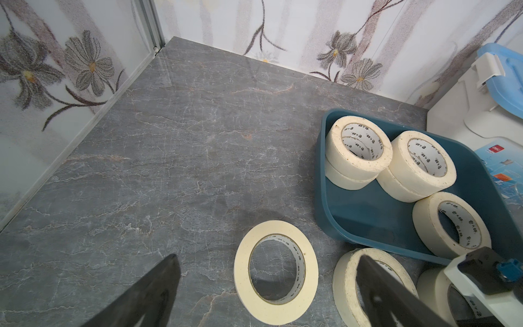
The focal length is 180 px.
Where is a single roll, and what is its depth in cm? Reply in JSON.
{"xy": [424, 223], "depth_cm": 33.3}
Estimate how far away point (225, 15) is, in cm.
46.7
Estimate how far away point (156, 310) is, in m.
0.082
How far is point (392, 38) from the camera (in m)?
0.455
